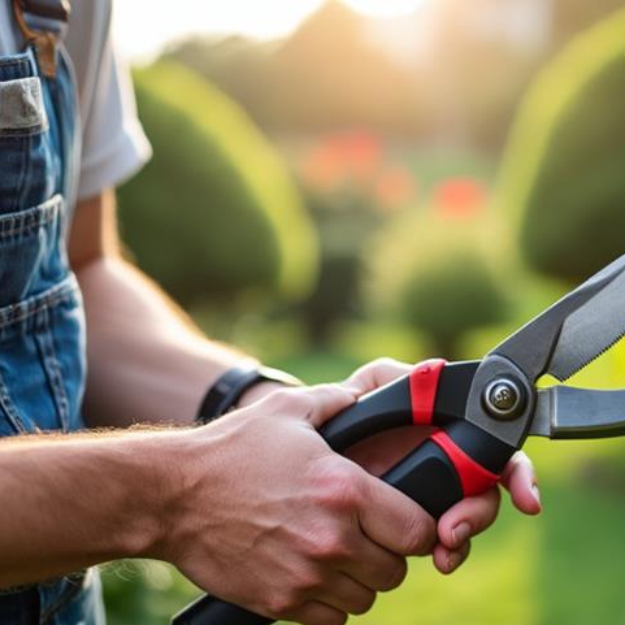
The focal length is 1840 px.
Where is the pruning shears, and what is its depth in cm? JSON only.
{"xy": [512, 402], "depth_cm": 60.1}
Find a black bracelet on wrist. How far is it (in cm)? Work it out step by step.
Position in the image: (237, 389)
Endpoints: (198, 409), (281, 370)
Size in pixels = √((281 - 198)² + (409 - 370)²) = 92 px
Real size ≈ 3.4 cm
Depth = focal length × real size / size in pixels = 1840 × 3.4 / 92 = 68.0 cm
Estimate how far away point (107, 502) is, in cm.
54.8
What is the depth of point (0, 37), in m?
0.595
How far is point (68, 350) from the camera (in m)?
0.634
